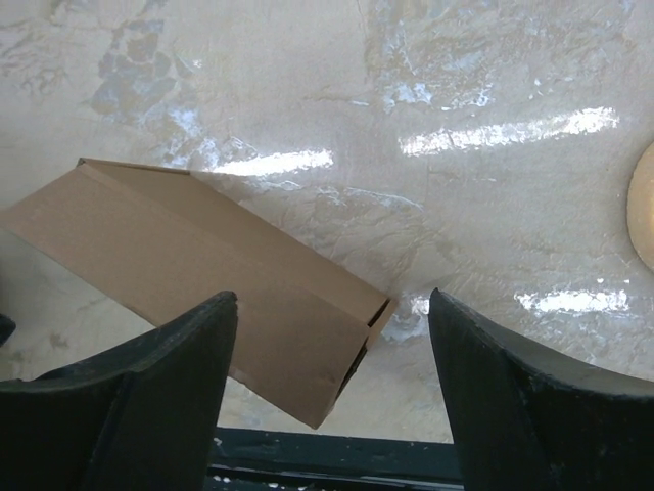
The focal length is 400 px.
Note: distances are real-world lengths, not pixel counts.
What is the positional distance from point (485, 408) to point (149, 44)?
328mm

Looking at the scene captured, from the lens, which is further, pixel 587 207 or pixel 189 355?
pixel 587 207

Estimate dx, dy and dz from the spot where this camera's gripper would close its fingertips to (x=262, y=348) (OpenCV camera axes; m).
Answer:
(-0.028, 0.021, 0.013)

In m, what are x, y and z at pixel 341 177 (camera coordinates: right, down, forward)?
(0.004, -0.049, 0.264)

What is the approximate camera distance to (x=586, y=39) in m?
0.214

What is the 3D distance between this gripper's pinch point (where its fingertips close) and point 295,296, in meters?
0.033

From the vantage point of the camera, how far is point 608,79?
8.40 inches

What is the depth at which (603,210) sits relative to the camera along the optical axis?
0.727ft

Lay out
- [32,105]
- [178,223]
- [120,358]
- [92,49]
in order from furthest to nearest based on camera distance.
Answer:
[32,105]
[92,49]
[178,223]
[120,358]

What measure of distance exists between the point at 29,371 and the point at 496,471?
44.1 cm

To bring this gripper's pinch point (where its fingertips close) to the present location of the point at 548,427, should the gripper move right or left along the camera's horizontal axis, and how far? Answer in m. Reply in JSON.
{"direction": "right", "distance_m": 0.037}

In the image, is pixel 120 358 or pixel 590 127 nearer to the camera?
pixel 120 358

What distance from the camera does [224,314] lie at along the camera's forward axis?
0.435 feet

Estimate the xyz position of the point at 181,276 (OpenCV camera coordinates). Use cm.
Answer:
(-6.7, 1.1, 17.5)

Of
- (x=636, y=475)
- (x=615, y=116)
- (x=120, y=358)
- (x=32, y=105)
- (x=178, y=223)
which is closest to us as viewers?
(x=636, y=475)

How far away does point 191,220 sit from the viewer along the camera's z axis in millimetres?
198

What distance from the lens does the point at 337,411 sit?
28.5 centimetres

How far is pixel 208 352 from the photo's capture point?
0.383 ft

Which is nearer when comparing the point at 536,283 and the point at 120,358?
the point at 120,358

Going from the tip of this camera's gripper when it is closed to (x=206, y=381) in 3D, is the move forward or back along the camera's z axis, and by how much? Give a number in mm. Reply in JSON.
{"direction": "back", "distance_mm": 34}

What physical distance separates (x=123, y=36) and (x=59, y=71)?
69 mm

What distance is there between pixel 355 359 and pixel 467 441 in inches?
2.68

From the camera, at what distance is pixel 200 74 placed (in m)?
0.286

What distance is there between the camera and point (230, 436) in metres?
0.317

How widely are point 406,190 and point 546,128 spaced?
86 millimetres

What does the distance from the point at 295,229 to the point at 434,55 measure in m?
0.139

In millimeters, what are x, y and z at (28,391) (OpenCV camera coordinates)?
(-39, 18, 50)
